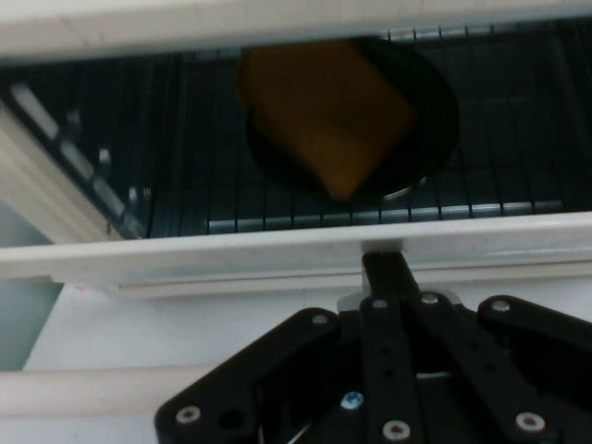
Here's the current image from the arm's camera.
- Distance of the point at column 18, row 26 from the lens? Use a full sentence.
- In camera coordinates, the point at column 18, row 26 has a depth of 20.2 cm.
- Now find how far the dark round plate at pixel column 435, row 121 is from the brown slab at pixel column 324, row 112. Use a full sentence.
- The brown slab at pixel column 324, row 112 and the dark round plate at pixel column 435, row 121 are 8.2 cm apart.
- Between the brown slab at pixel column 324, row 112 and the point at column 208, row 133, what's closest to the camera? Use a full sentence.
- Of the brown slab at pixel column 324, row 112 and the point at column 208, row 133, the camera is closer to the brown slab at pixel column 324, row 112.
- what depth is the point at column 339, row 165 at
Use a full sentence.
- The image puts the point at column 339, row 165 at a depth of 39.9 cm.
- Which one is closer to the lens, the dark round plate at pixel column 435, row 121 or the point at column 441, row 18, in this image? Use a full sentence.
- Between the point at column 441, row 18 and the dark round plate at pixel column 435, row 121, the nearer to the camera turns out to be the point at column 441, row 18.
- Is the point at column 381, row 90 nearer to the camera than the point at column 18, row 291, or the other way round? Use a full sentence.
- From the camera's viewpoint, the closer of the point at column 18, row 291 and the point at column 381, row 90 is the point at column 381, row 90.
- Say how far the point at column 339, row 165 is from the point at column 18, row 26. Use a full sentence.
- The actual distance between the point at column 339, row 165 and the point at column 18, row 26 is close to 23.8 cm.
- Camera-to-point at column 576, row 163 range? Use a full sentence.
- From the viewpoint of this photo, the point at column 576, row 163 is 44.0 cm away.
